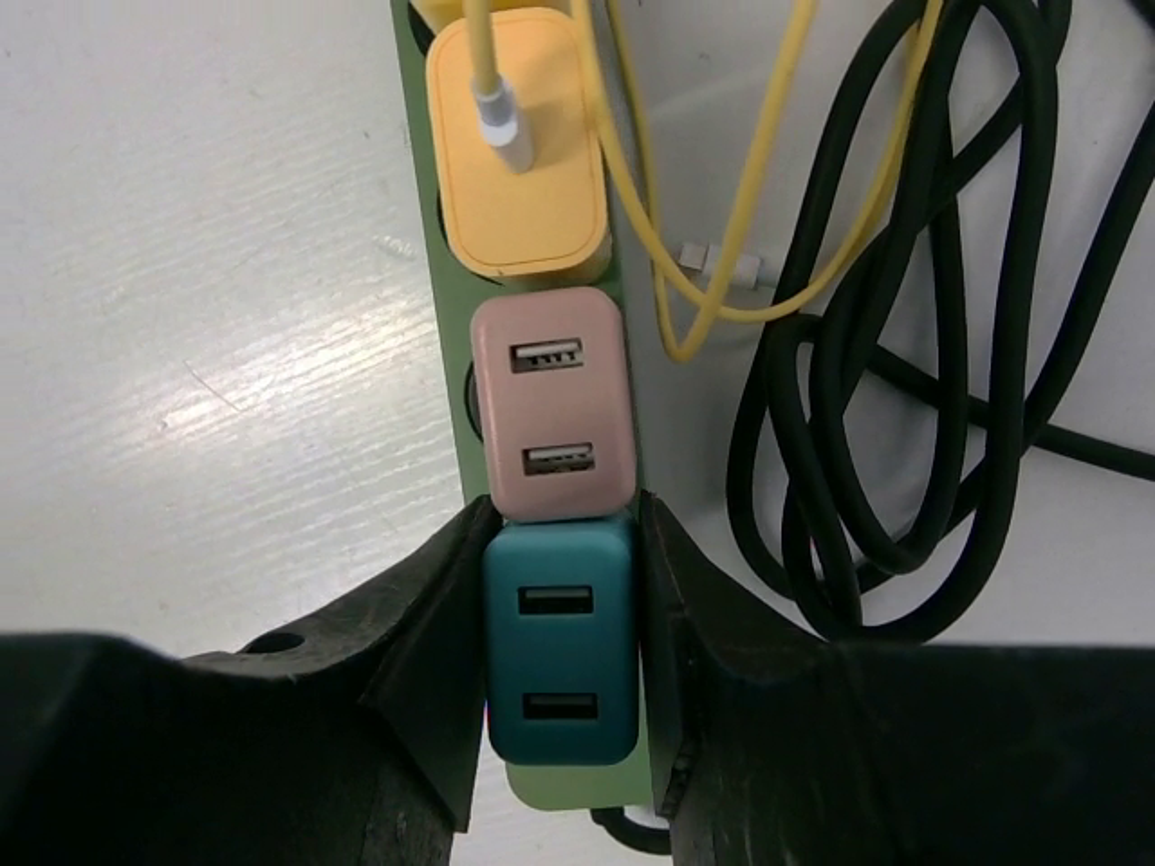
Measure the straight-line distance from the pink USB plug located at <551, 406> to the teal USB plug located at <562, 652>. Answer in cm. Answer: 4.0cm
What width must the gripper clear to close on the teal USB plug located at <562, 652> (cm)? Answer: 2.5cm
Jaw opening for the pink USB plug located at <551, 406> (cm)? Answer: 2.5cm
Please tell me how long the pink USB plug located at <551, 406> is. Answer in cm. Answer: 3.7cm
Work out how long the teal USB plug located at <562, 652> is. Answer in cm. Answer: 4.0cm
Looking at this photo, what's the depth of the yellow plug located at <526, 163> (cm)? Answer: 10.7cm
